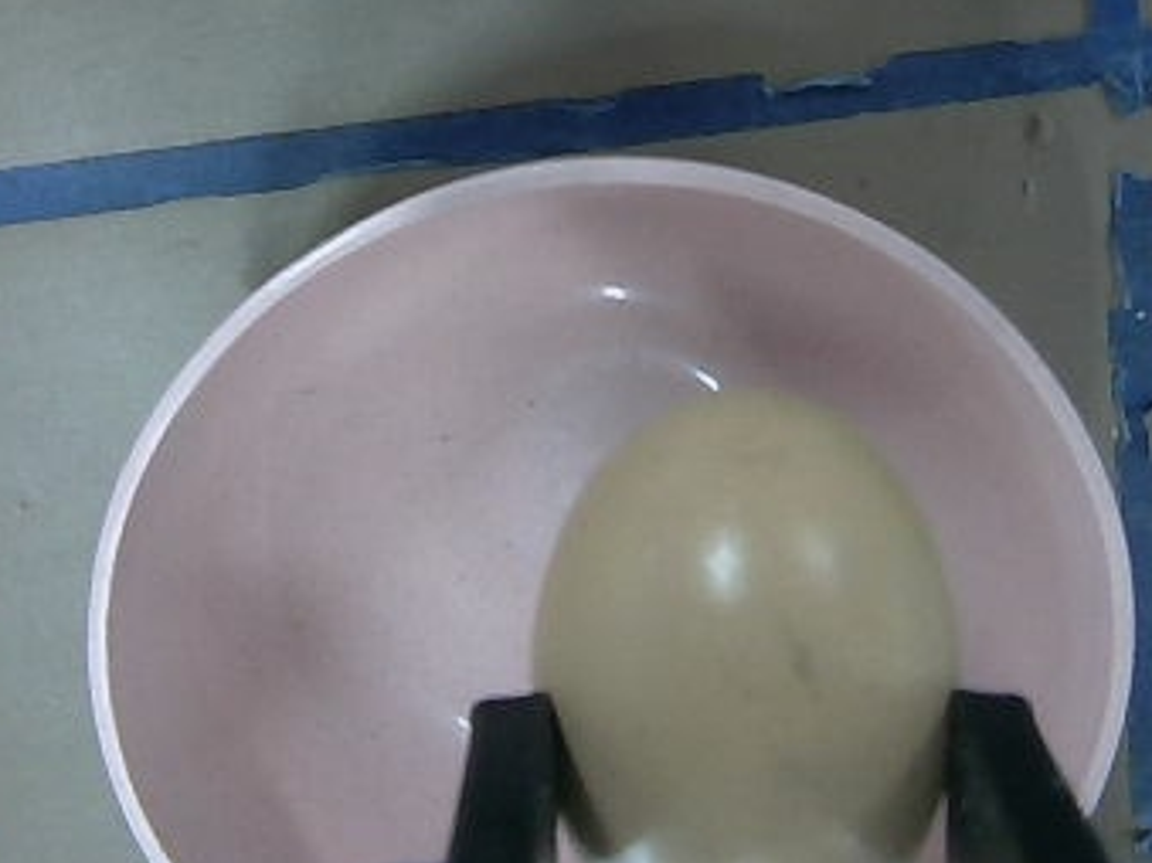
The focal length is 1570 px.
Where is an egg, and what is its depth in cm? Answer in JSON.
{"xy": [745, 616], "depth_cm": 14.2}
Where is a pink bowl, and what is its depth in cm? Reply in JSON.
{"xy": [348, 490], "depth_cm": 27.7}
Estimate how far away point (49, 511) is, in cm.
29.0
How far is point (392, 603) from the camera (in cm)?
28.5
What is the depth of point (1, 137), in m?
0.273
